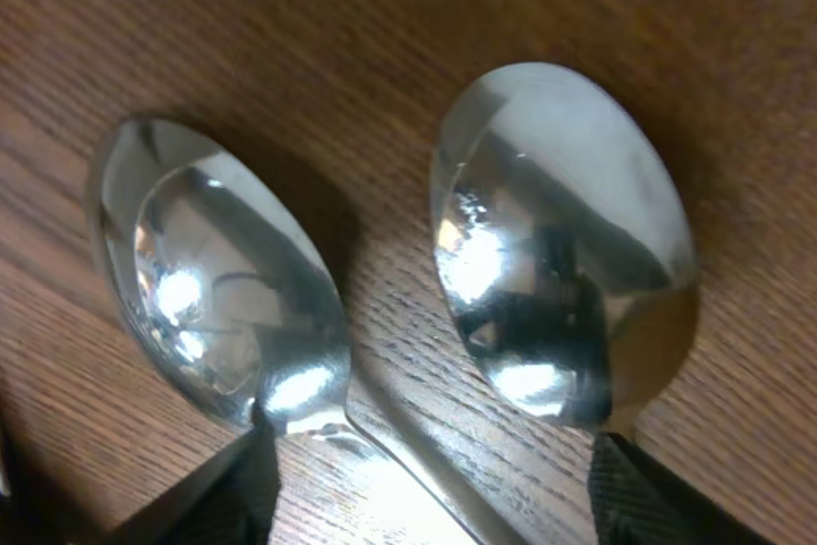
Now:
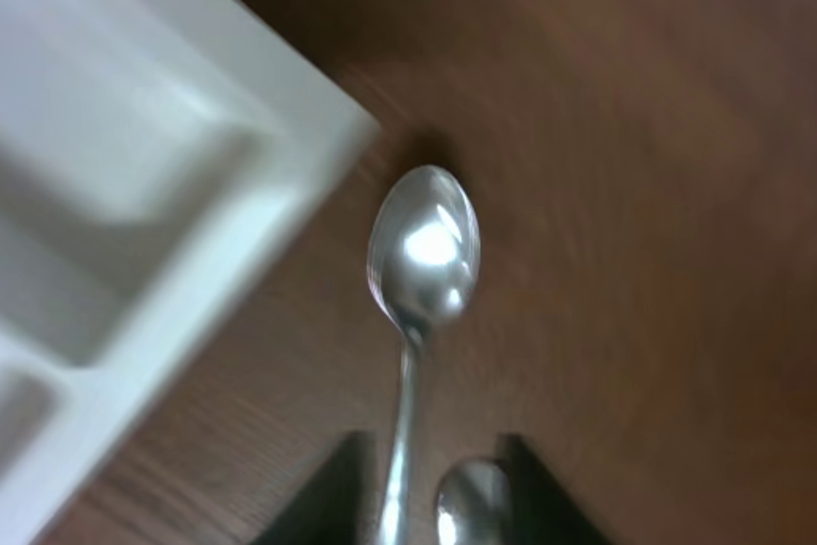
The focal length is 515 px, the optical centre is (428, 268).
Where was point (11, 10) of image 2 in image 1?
out of view
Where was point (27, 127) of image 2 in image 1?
out of view
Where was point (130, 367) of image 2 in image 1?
out of view
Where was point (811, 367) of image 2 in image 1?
out of view
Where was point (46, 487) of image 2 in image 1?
out of view
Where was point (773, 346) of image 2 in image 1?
out of view
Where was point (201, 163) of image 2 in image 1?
out of view
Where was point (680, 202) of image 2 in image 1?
out of view
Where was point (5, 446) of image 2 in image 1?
out of view
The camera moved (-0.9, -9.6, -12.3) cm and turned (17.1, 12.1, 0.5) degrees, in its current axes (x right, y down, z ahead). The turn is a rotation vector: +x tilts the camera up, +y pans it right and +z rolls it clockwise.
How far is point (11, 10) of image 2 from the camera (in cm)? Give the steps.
Match in image 1: out of view, so can't triangulate
Estimated depth ≈ 17.8 cm
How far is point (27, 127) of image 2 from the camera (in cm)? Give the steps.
Match in image 1: out of view, so can't triangulate
Estimated depth ≈ 18.2 cm
